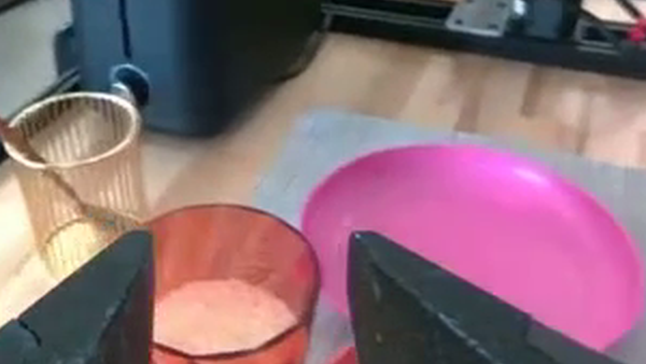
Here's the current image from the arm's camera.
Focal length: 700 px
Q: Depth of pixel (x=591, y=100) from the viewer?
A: 63.7 centimetres
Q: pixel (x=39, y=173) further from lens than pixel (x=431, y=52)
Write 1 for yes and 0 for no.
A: 0
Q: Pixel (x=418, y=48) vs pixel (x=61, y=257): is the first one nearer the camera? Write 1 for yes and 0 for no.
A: 0
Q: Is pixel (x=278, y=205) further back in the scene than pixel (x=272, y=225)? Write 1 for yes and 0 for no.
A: 1
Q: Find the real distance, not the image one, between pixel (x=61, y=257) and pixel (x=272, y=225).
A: 16.7 centimetres
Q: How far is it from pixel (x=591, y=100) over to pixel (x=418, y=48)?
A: 15.9 centimetres
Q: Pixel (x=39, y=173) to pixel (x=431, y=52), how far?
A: 43.6 centimetres
